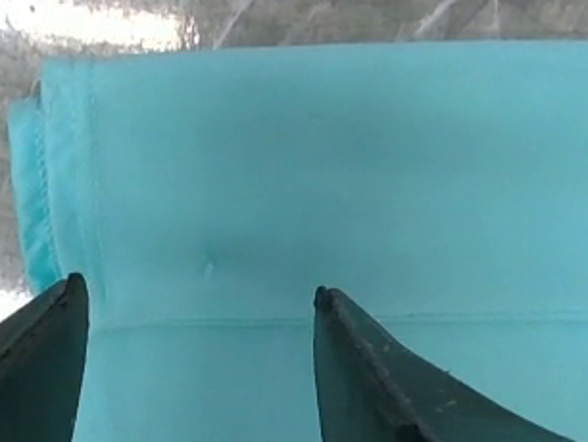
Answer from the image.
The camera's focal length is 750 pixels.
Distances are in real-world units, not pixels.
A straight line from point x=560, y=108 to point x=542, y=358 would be 84 millimetres long.
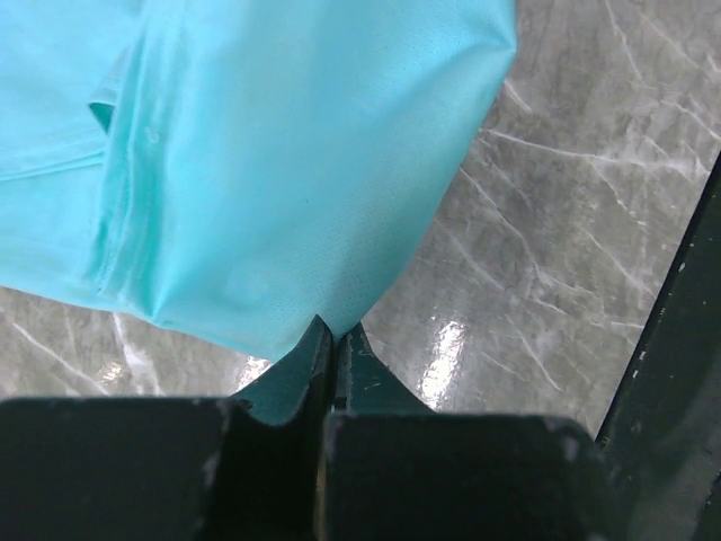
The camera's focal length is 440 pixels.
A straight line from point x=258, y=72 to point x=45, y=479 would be 229 millimetres long.
